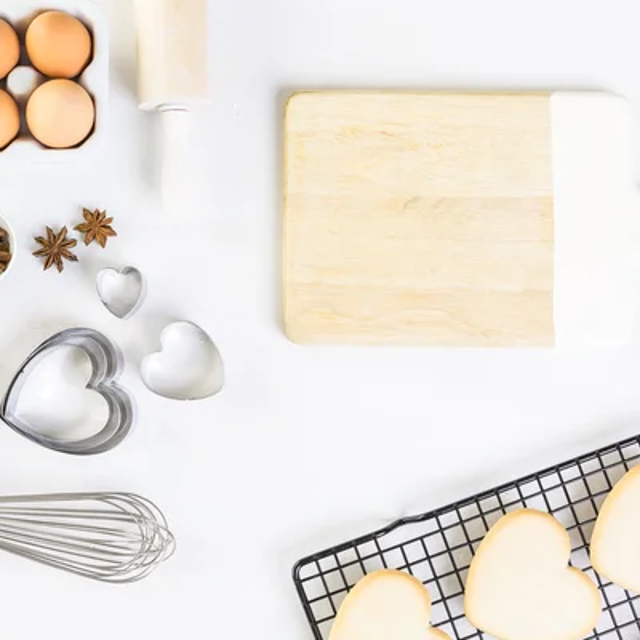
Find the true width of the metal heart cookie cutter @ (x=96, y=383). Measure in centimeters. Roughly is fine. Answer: 8 centimeters
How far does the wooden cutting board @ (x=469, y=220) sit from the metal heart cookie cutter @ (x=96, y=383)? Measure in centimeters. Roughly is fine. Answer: 26 centimeters
